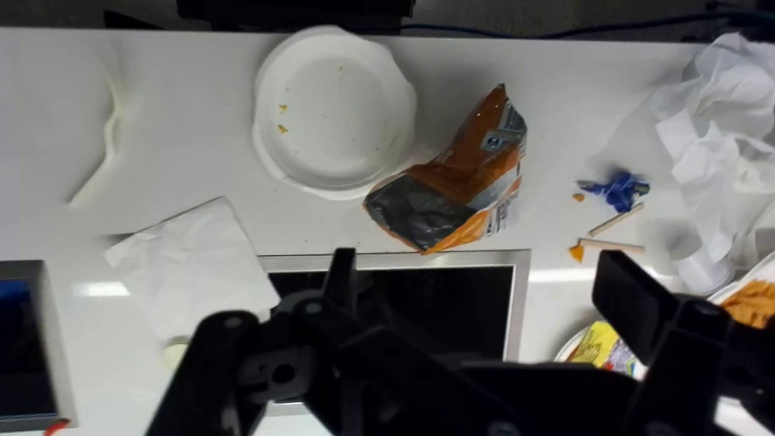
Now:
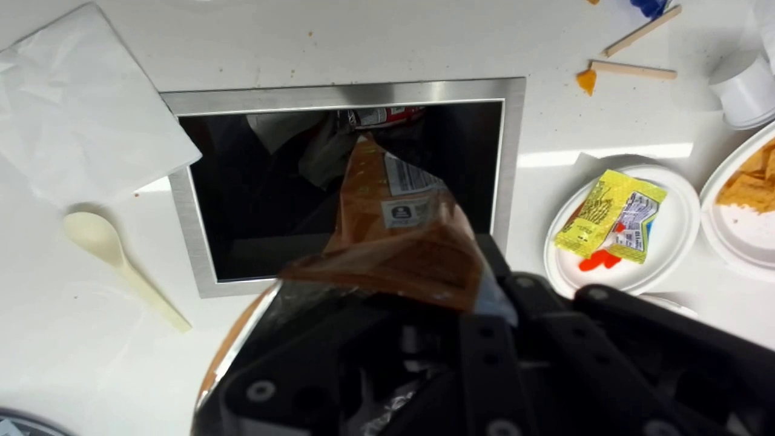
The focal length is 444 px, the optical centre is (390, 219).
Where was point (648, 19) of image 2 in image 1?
[619, 213]
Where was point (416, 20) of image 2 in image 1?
hidden
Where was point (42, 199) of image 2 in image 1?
[152, 331]
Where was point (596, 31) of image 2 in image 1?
[582, 220]
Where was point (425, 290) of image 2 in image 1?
on the gripper
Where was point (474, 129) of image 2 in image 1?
[486, 286]
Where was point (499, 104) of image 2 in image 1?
[511, 268]
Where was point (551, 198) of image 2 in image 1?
[552, 339]
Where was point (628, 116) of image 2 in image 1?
hidden
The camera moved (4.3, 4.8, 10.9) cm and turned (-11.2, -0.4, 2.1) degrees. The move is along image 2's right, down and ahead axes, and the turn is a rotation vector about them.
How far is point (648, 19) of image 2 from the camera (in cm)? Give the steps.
In image 1: (619, 213)
Lens distortion: small
Without the rotation = (619, 213) rotated by (11.2, 0.4, -2.1) degrees = (627, 116)
Parallax in y = 116 - 19 = 97 px
Pixels from centre = 116 - 219 = -103 px
Depth = (focal length * move down - pixels from centre * move ahead) / parallax = (444 * 4.8 - (-103) * 10.9) / 97 = (2131.2 - (-1122.7)) / 97 = 3253.9 / 97 = 33.5 cm
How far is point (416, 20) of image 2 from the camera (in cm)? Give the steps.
In image 1: hidden, so can't triangulate
Estimated depth: about 32.3 cm
